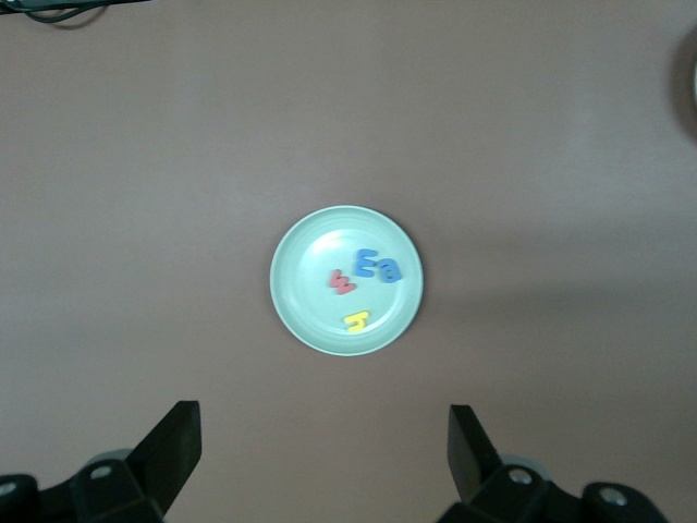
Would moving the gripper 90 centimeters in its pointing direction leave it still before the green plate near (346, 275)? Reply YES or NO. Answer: NO
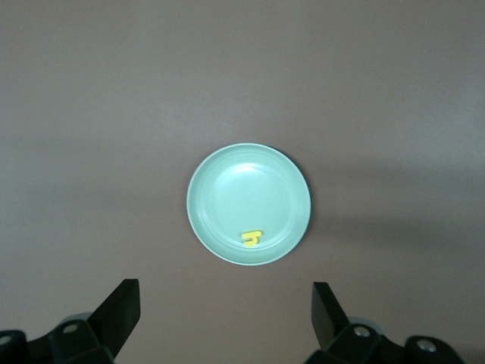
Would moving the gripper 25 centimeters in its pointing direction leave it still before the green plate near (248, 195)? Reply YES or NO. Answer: YES
